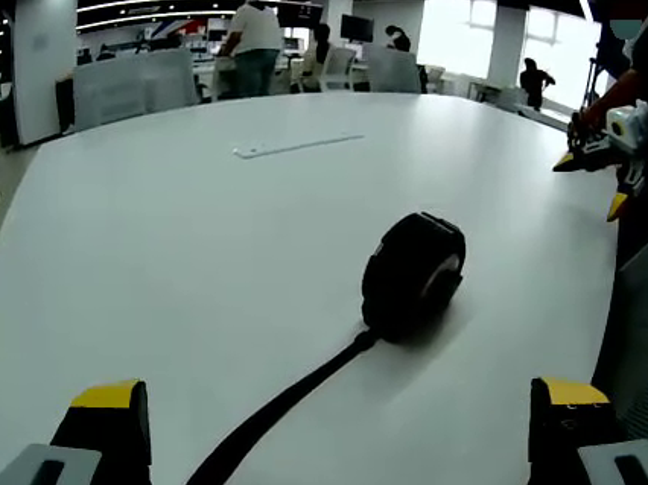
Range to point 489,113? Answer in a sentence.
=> From where the picture was taken, point 489,113 is about 1382 mm away.
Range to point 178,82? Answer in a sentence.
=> From where the picture was taken, point 178,82 is about 964 mm away.
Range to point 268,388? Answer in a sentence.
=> From where the picture was taken, point 268,388 is about 200 mm away.
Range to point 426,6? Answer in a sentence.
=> From where the picture was taken, point 426,6 is about 5177 mm away.
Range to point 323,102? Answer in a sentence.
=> From where the picture was taken, point 323,102 is about 1080 mm away.
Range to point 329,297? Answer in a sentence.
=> From where the picture was taken, point 329,297 is about 277 mm away.
